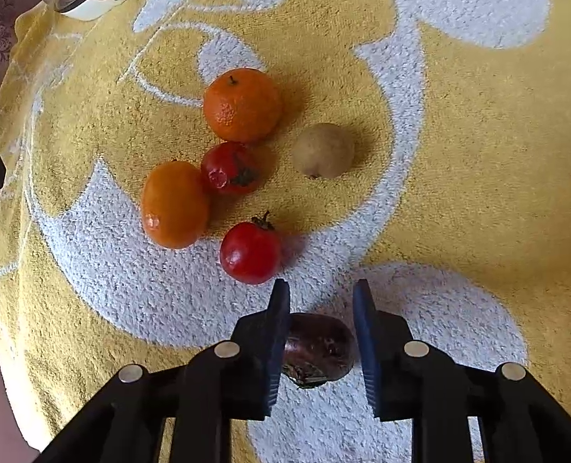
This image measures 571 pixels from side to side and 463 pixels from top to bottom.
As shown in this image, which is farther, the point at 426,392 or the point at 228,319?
the point at 228,319

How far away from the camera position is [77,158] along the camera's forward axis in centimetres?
21.0

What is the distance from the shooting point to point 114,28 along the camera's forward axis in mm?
219

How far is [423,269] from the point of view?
14.1 centimetres

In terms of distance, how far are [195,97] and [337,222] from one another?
0.389 feet

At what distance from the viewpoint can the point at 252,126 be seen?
0.15 m

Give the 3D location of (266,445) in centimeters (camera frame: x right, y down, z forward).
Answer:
(-1.4, 12.2, 15.2)

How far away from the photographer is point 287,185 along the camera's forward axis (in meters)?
0.16

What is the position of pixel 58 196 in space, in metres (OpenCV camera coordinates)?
(-0.188, -0.025, 0.213)

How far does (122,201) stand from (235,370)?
0.520 ft

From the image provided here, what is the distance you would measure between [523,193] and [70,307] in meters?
0.31

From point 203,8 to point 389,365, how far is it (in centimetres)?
24.3

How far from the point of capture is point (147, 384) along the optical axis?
0.07m

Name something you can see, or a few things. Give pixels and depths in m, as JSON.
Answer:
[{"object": "red tomato", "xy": [250, 253], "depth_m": 0.142}, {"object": "yellow towel", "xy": [504, 130], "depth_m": 0.132}, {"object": "small tan fruit", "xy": [323, 150], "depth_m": 0.136}, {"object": "round tangerine", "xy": [242, 105], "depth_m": 0.140}]

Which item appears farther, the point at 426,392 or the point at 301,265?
the point at 301,265

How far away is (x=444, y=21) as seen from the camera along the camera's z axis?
143 mm

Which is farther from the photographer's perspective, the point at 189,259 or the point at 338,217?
the point at 189,259

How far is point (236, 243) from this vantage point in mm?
143
